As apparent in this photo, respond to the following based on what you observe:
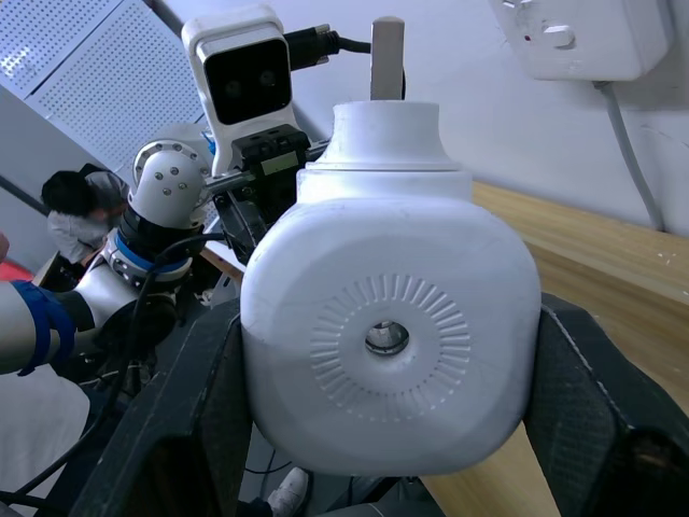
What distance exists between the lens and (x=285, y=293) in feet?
0.246

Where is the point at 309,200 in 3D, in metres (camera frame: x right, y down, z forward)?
(-0.007, -0.012, 0.084)

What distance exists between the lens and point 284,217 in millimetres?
78

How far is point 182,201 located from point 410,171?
27.3cm

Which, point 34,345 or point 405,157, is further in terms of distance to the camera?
point 34,345

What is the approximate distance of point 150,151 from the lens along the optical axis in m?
0.296

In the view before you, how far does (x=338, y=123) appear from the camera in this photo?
85 millimetres

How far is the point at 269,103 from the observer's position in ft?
0.688

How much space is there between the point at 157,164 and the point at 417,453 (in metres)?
0.279

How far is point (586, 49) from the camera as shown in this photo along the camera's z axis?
0.744 ft

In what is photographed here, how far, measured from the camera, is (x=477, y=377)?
0.080m

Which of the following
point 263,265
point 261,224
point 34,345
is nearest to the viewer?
point 263,265

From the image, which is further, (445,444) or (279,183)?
(279,183)

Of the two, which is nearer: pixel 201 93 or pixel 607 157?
pixel 201 93

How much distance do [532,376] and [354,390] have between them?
0.035m

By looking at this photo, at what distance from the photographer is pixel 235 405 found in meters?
0.075

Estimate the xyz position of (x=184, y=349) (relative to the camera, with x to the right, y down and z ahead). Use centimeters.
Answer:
(-2.8, 1.5, 7.2)

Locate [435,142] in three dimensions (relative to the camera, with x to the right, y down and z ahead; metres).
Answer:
(0.018, -0.023, 0.083)

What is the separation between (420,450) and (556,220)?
438mm

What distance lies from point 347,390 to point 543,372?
0.037 m

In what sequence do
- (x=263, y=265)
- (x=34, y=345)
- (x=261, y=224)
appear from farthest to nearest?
(x=34, y=345) > (x=261, y=224) > (x=263, y=265)

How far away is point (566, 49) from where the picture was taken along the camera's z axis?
237mm

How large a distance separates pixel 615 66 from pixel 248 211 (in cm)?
20.9
